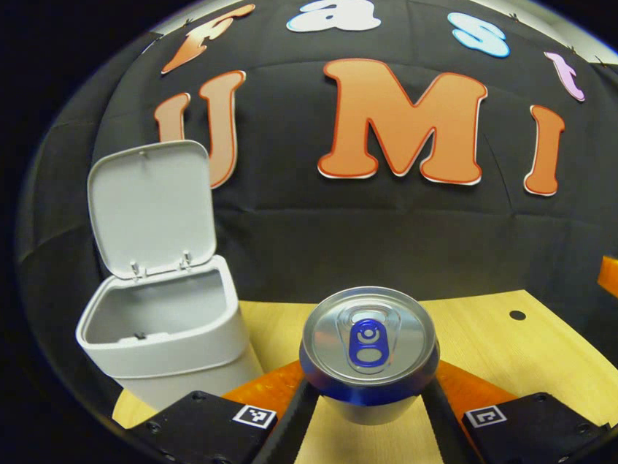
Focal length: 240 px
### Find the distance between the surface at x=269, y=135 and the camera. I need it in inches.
I'd say 18.6 inches.

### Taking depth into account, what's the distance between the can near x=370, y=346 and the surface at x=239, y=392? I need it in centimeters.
roughly 7.2 centimeters

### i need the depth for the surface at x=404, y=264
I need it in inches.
Looks like 22.7 inches.

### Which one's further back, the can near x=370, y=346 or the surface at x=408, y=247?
Probably the surface at x=408, y=247.

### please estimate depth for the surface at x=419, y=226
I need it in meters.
Roughly 0.519 meters.

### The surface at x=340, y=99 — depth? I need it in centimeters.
Somewhere near 41.5 centimeters.

